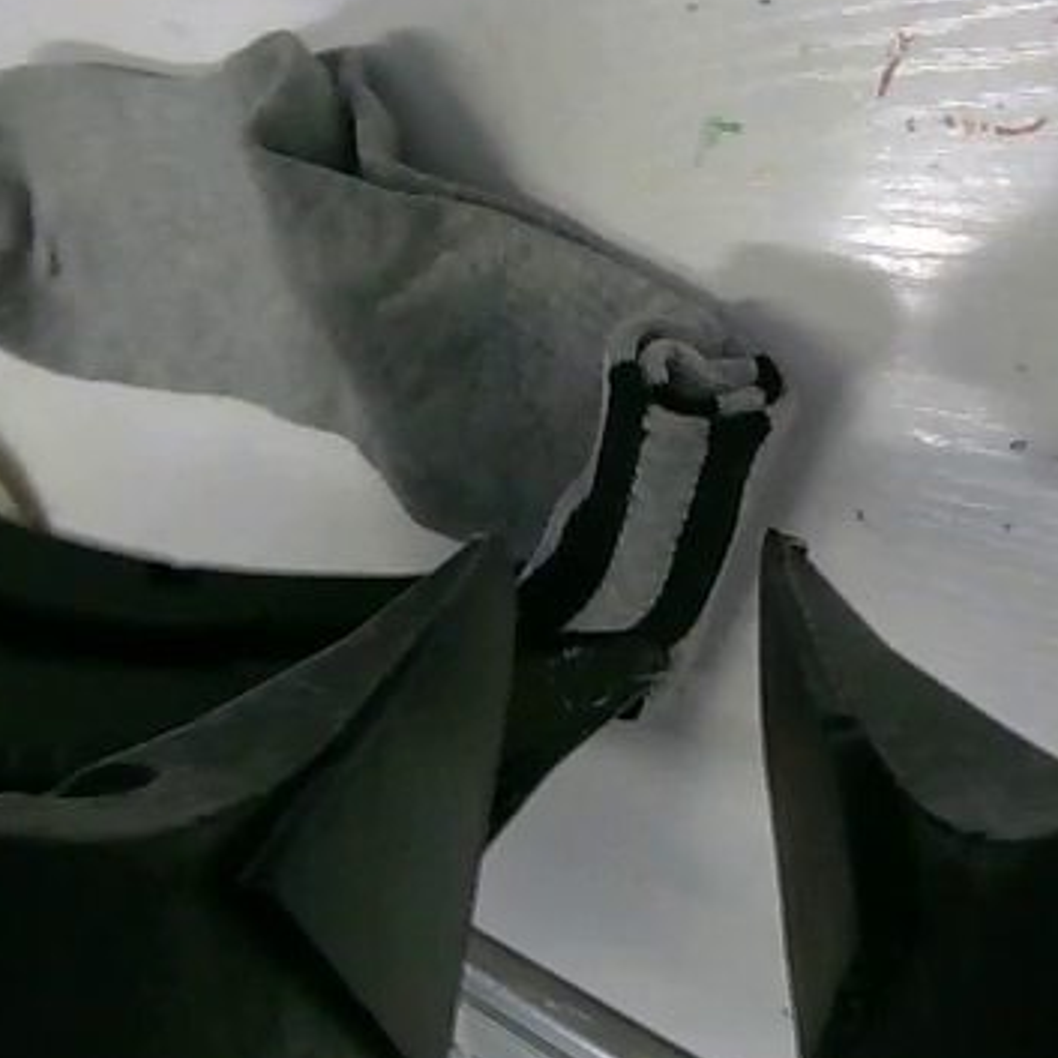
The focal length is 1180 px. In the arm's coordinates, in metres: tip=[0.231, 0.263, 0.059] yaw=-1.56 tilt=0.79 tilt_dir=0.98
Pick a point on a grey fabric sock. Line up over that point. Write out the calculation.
Grey fabric sock: pixel (220, 235)
Where the gripper would land: (849, 434)
Gap right in the picture: about -0.144 m
Gap up in the picture: about 0.010 m
Picture right, in the arm's axes = (cos(yaw), sin(yaw)) = (cos(-1.56), sin(-1.56)) = (0.011, -1.000)
Picture up, in the arm's axes = (-sin(yaw), cos(yaw)) = (1.000, 0.011)
Move = gap right * picture right + gap up * picture up = -0.144 * (0.011, -1.000) + 0.010 * (1.000, 0.011) = (0.008, 0.144) m
New position = tip + move = (0.231, 0.263) + (0.008, 0.144) = (0.239, 0.407) m
Length of the move = sqrt(0.008^2 + 0.144^2) = 0.144 m
Lined up before moving (within 0.02 m)? 0.144 >= 0.02, so no
